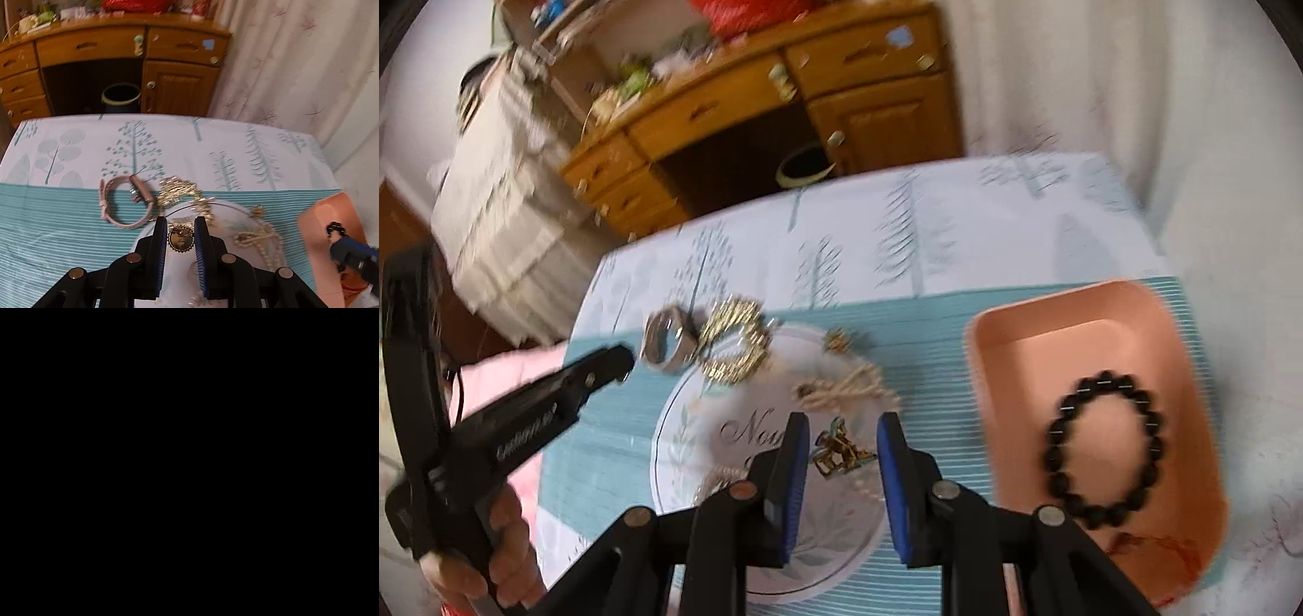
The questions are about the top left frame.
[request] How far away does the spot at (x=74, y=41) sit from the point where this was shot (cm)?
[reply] The depth is 56.7 centimetres.
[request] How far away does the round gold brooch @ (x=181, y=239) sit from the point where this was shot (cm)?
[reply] The depth is 12.7 centimetres.
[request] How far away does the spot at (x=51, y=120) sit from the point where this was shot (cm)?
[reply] The depth is 27.3 centimetres.
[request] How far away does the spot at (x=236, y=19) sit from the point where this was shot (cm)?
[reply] The depth is 65.0 centimetres.
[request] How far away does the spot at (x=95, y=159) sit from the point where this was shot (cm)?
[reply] The depth is 24.4 centimetres.
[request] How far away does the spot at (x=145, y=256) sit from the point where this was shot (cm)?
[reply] The depth is 7.8 centimetres.
